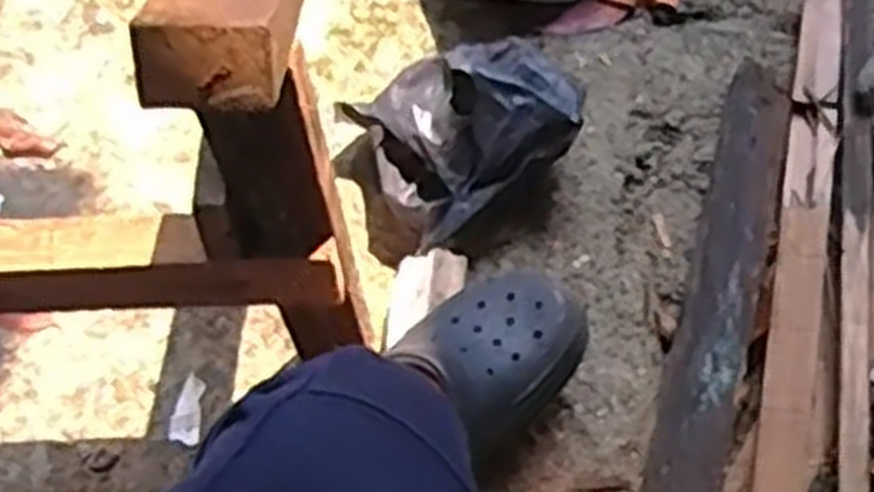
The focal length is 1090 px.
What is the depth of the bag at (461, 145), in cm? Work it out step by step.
Edges: (379, 186), (577, 81)
Real size ≈ 20.1 cm
Apparent size = sqrt((577 - 379)^2 + (186 - 81)^2) = 224 px
Distance = focal length * real size / apparent size = 1090 * 20.1 / 224 = 97.8 cm
